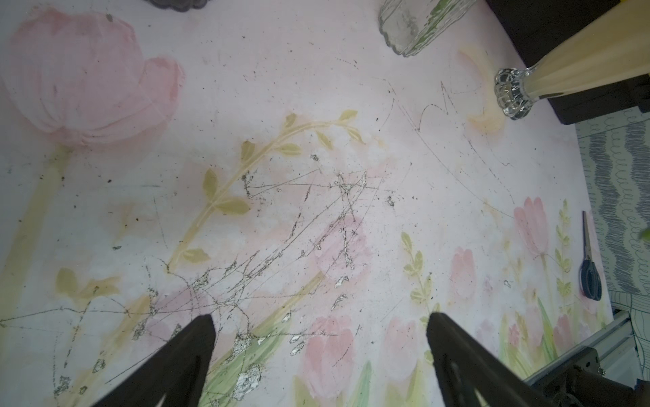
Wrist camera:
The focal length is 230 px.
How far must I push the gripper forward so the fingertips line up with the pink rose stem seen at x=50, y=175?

9 centimeters or so.

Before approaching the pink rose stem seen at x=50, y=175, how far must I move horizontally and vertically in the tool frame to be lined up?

Move 20 centimeters left and 3 centimeters up.

